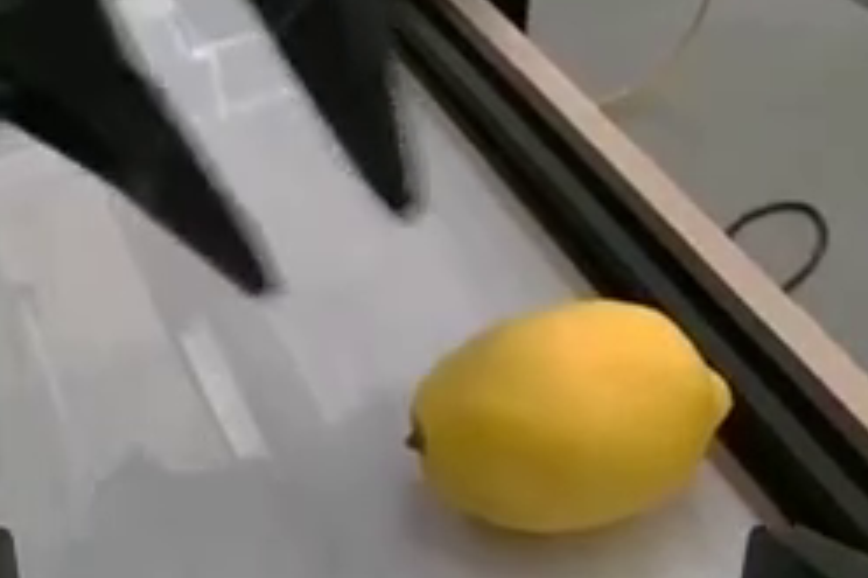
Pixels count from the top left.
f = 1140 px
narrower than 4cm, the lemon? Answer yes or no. no
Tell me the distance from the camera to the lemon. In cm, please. 24.5
